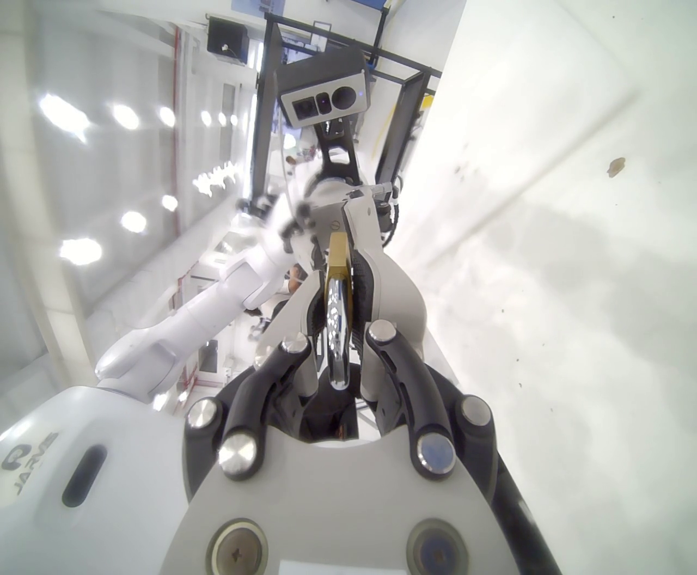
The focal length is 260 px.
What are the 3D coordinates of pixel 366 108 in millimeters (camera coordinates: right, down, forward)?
(20, -131, 195)

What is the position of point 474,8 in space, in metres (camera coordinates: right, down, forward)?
(0.224, -0.454, 0.393)

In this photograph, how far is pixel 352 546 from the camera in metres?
0.045

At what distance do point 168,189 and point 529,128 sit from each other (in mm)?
5740

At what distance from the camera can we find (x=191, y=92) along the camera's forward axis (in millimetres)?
4394

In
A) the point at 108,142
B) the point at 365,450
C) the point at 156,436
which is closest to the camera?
the point at 365,450

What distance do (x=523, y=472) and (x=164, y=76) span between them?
584.8 cm

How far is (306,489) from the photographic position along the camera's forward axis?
53mm

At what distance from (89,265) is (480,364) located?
16.755ft

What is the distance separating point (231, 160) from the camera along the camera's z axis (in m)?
5.689

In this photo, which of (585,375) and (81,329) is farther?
(81,329)

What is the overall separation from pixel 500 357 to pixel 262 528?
0.867 feet

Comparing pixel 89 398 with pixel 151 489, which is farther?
pixel 89 398

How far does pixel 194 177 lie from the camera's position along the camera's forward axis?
512.5 cm

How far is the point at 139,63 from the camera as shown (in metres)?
3.472

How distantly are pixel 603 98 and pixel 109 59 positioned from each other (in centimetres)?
512.7

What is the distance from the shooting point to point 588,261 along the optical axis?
182mm

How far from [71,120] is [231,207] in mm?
3109

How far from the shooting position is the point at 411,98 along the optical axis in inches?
43.99

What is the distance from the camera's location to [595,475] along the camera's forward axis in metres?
0.150

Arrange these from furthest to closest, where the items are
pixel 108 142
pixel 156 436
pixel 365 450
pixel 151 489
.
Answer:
pixel 108 142 > pixel 156 436 > pixel 151 489 > pixel 365 450

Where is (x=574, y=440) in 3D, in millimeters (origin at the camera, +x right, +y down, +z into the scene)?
(164, 112, 169)

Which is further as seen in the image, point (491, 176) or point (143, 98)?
point (143, 98)
